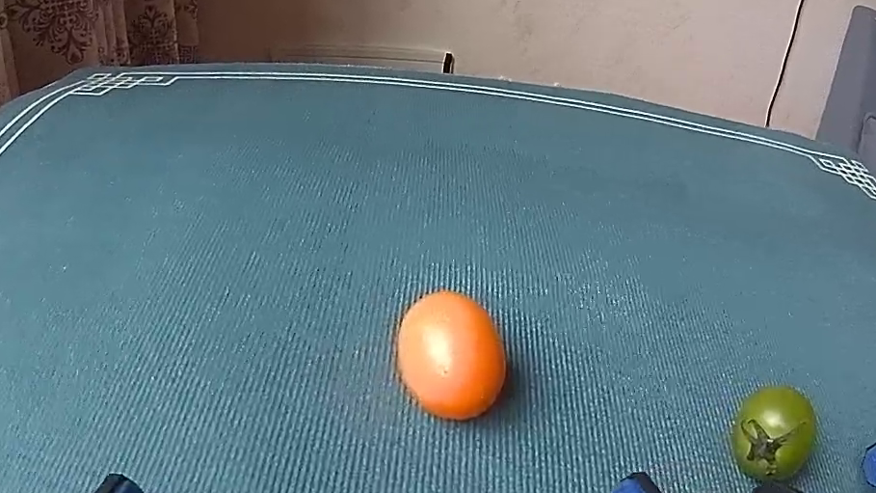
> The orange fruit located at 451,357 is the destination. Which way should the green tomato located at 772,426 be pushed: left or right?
left
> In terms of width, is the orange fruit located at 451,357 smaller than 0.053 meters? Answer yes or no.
yes
